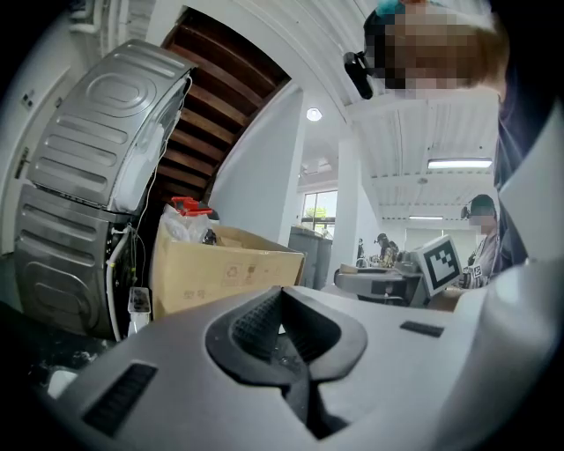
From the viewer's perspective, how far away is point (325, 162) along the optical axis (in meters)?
2.317

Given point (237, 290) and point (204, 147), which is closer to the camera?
point (237, 290)

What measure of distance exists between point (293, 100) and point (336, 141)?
931 mm

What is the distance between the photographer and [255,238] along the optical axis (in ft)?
2.847

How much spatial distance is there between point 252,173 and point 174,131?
111.8 centimetres

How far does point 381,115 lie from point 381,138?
0.473m

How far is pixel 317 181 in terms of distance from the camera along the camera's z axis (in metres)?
3.012

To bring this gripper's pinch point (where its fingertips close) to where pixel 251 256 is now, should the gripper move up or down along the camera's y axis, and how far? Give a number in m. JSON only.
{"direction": "down", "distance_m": 0.045}

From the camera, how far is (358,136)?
5.305ft

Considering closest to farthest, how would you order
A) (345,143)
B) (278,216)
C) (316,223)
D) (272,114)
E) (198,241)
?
(198,241)
(278,216)
(272,114)
(345,143)
(316,223)

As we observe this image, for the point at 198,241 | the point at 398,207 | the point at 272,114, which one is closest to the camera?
the point at 198,241

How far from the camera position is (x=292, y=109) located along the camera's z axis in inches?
41.59

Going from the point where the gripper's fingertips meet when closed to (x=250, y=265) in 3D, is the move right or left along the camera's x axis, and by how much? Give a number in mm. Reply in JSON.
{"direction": "left", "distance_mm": 99}

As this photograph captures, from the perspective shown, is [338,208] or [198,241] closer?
[198,241]

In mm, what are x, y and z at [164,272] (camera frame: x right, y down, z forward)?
(-263, 111, 233)

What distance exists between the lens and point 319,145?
6.370ft

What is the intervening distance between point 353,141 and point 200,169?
2115 mm

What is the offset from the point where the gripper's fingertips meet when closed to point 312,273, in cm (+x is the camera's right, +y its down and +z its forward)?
(31.3, 46.1, 118.8)

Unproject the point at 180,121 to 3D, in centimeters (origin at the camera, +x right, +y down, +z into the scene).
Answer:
(-109.1, -111.1, 101.5)

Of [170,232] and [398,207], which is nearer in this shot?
[170,232]

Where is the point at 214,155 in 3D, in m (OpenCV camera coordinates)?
(-0.876, -0.900, 1.538)

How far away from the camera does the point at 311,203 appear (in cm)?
333.9

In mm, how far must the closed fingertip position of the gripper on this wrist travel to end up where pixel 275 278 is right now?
394

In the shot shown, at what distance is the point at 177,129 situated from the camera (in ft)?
3.698

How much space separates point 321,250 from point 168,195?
2.403 meters

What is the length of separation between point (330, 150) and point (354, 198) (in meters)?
1.134

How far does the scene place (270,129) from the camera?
1229 mm
